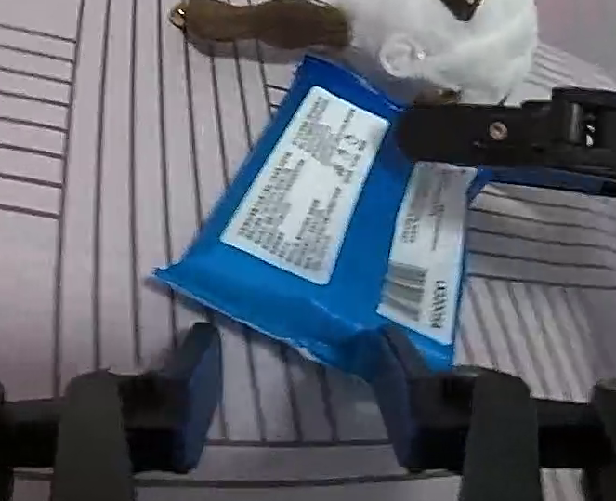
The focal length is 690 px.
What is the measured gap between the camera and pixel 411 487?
179mm

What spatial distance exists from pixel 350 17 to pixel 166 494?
0.188 m

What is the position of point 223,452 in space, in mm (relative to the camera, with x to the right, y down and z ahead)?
(-20, 49, 161)

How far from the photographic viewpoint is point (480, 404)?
9.8cm

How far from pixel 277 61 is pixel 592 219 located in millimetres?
163

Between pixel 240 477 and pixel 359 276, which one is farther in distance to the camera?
pixel 359 276

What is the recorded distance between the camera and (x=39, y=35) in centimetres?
21.4

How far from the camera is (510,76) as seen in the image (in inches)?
10.31

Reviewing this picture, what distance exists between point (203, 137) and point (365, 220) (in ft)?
0.198

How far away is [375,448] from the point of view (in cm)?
18.2

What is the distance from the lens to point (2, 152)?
0.181 meters

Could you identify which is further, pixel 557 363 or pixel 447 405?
pixel 557 363

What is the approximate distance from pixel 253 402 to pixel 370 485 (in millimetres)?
38

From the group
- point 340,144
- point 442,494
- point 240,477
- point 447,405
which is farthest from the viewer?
point 340,144

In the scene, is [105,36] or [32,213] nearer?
[32,213]

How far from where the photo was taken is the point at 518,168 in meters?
0.189

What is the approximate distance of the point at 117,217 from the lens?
18.7 cm

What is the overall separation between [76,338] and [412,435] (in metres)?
0.089

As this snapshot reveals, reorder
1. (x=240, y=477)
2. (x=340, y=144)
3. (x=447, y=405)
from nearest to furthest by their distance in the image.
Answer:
(x=447, y=405), (x=240, y=477), (x=340, y=144)

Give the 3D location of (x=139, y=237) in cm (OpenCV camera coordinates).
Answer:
(-4.6, -0.3, 18.7)

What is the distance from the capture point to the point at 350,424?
182 mm

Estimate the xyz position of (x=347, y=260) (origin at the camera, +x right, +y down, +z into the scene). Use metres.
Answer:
(0.011, 0.003, 0.190)

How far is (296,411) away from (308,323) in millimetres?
24
